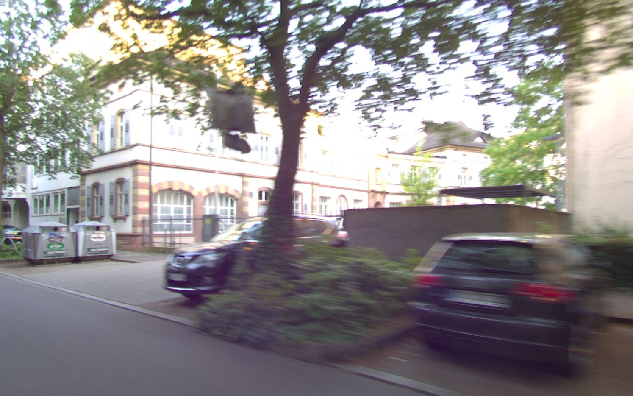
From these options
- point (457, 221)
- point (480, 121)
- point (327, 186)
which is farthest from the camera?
point (327, 186)

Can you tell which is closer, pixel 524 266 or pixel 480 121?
pixel 524 266

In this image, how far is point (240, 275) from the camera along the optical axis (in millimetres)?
7347

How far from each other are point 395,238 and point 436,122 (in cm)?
322

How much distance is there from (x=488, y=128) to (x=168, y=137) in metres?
17.3

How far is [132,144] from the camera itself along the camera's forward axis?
21353 millimetres

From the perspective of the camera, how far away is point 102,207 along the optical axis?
23.3 metres

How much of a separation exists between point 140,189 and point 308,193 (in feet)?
43.3

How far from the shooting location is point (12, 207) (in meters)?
34.4

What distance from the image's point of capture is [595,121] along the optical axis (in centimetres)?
1617

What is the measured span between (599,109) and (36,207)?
117 feet

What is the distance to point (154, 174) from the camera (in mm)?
21657

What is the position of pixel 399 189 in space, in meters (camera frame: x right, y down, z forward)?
(8.01, -0.75, 41.40)

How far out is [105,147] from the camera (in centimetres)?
2350

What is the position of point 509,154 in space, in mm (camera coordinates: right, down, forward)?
(13525, -2902, 30405)

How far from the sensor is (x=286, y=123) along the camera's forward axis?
22.3 ft

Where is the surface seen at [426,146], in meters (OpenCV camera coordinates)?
(12.09, -5.43, 47.47)

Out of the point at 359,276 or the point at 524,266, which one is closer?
the point at 524,266

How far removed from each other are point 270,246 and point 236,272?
2.39 ft

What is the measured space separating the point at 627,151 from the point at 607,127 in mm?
1048

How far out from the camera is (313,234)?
5718 mm

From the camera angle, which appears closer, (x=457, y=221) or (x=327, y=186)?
(x=457, y=221)

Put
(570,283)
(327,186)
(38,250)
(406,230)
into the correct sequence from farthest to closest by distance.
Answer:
1. (327,186)
2. (38,250)
3. (406,230)
4. (570,283)
